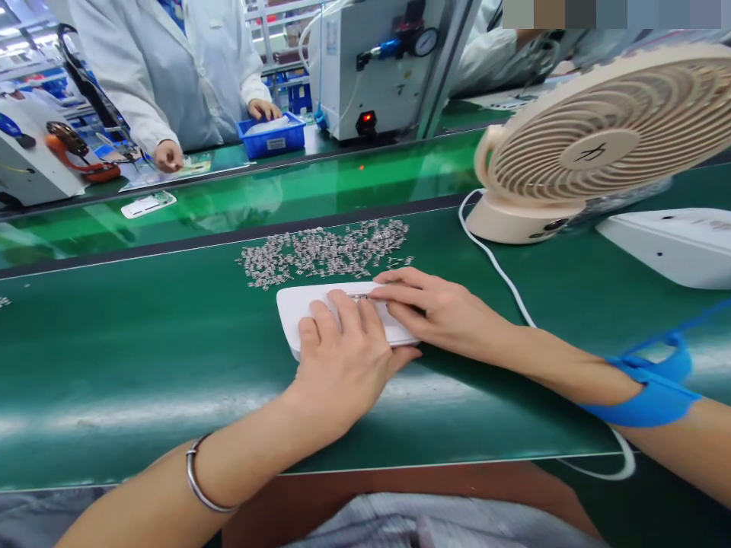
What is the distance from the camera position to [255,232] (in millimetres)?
378

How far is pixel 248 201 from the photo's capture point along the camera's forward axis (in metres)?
0.93

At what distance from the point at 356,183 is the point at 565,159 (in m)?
0.57

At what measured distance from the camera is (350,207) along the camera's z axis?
82.9 cm

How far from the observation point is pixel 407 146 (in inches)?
26.46

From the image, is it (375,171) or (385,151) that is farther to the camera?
(375,171)

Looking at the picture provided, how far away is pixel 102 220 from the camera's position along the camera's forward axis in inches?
21.27

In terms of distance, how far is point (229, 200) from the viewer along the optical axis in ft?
2.67

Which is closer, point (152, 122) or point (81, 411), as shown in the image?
point (81, 411)

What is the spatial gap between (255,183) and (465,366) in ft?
3.19

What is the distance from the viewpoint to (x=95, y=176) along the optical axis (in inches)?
20.44

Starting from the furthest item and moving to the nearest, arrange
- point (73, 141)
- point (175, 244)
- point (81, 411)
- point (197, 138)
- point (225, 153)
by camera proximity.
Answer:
point (225, 153) > point (197, 138) > point (73, 141) > point (175, 244) > point (81, 411)

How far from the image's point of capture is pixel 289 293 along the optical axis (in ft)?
0.76

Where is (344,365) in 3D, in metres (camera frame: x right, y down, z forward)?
(-0.015, 0.087, 0.181)

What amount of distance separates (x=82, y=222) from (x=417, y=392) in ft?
3.18

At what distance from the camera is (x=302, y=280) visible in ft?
1.01

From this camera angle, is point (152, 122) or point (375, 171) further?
point (375, 171)

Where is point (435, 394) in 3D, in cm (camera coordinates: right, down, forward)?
(5.2, 13.2, 23.4)

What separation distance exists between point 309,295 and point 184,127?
0.89 meters

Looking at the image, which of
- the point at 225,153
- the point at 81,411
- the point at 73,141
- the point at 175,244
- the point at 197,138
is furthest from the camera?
the point at 225,153

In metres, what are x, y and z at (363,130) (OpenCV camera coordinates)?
(-0.012, -0.458, 0.635)

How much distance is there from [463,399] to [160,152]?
72.7 centimetres

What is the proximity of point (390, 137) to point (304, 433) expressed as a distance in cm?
80.6
